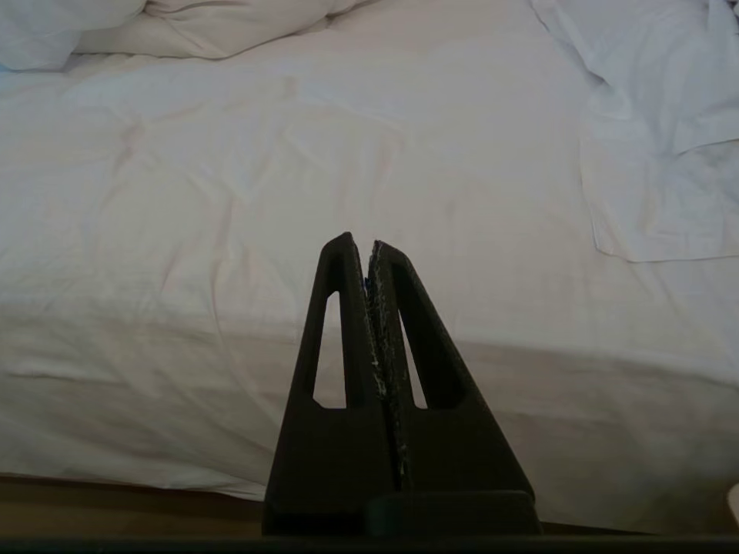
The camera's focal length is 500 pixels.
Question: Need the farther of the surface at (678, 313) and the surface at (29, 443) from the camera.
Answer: The surface at (29, 443) is more distant.

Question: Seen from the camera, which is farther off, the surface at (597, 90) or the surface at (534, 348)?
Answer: The surface at (597, 90) is further away.

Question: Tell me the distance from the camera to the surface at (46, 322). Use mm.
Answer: The depth is 369 millimetres.

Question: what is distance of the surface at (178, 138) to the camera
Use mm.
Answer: The depth is 500 millimetres.

